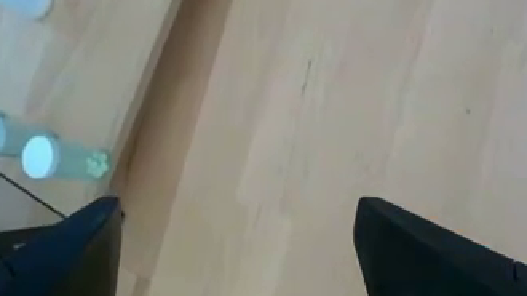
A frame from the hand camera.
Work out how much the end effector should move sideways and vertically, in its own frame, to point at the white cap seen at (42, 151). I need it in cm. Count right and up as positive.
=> (-10.4, -6.3)
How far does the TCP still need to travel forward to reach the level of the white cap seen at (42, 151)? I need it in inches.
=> 8.1
